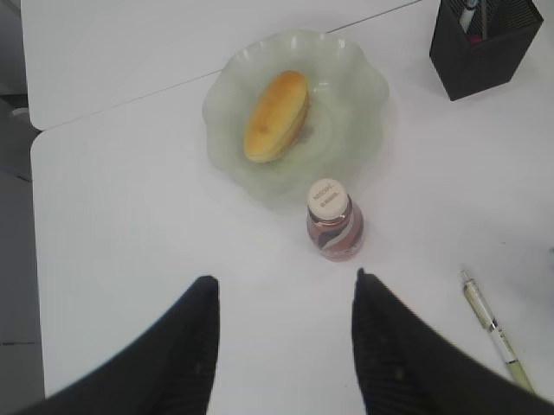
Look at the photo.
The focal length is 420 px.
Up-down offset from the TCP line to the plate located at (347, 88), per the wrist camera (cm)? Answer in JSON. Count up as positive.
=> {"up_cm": 0.5}
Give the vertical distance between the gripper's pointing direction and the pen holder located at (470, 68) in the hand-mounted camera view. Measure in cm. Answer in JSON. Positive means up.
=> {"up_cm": 3.3}
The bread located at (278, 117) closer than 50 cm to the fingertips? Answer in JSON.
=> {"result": true}
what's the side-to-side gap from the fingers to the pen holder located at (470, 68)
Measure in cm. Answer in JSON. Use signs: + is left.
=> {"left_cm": -19.9}
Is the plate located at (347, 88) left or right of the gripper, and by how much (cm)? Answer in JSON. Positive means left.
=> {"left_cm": -8.1}
